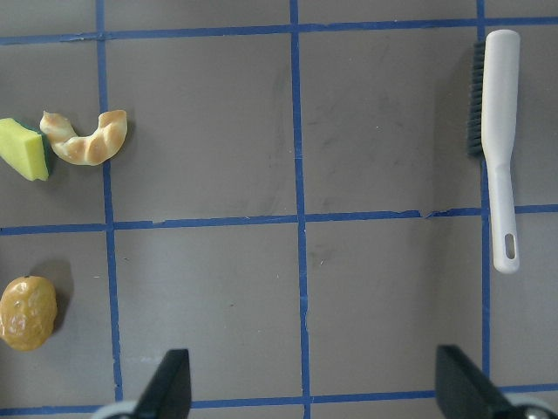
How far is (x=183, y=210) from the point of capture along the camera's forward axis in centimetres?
51.4

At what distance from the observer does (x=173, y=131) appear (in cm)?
50.7

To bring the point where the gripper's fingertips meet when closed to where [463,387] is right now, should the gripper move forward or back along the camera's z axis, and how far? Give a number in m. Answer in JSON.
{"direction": "back", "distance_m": 0.037}

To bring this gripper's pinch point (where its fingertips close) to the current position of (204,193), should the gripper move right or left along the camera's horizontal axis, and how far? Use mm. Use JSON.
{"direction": "left", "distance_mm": 108}

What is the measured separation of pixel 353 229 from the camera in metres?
0.52

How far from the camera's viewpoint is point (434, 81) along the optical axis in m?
0.51

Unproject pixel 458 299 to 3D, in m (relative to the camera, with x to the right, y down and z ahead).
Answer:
(0.231, 0.116, 0.526)

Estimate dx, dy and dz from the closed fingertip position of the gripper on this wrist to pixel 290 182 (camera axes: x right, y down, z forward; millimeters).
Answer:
(1, -93, 353)

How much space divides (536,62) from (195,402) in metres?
0.62

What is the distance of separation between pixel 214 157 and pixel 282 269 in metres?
0.17

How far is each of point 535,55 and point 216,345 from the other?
54.8 cm

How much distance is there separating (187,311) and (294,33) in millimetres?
375

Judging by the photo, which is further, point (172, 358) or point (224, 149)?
point (224, 149)

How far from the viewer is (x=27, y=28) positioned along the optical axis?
0.50 meters

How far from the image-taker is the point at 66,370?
52.4 cm

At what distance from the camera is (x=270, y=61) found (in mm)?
503

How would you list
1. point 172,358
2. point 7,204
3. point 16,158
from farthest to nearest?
point 7,204, point 16,158, point 172,358

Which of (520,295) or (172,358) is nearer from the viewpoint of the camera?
(172,358)

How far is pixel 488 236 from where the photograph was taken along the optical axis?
0.52 meters

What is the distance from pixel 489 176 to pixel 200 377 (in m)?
0.43

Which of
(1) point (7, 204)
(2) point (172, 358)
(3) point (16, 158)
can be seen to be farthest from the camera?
(1) point (7, 204)

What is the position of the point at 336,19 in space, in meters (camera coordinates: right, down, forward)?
(0.070, -0.237, 0.500)

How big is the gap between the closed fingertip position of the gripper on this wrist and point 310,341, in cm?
38.4

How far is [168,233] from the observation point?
51.5 cm

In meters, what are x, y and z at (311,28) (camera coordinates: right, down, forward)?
(0.039, -0.226, 0.501)

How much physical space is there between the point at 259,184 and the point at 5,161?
0.32 meters

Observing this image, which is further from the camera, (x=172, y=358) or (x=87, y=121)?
(x=87, y=121)
